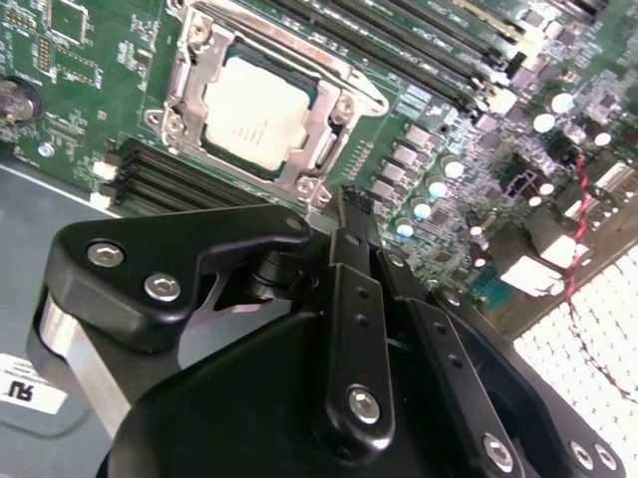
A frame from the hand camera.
Say the depth of point 363,245.
Answer:
Depth: 12.6 centimetres.
What depth would a depth sensor at the camera report for point 414,336?
Answer:
Roughly 9.3 centimetres.
I want to know how far point 69,188 is from the camera.
Answer:
Looks like 22.4 centimetres.
Point 243,155 — depth?
Answer:
Point 243,155 sits about 19.1 centimetres away.
what is distance of point 237,384 to the camera
Answer:
I'd say 6.6 centimetres.
So is point 301,383 further from the camera than 4 centimetres, would you say? Yes or no?
Answer:
Yes.
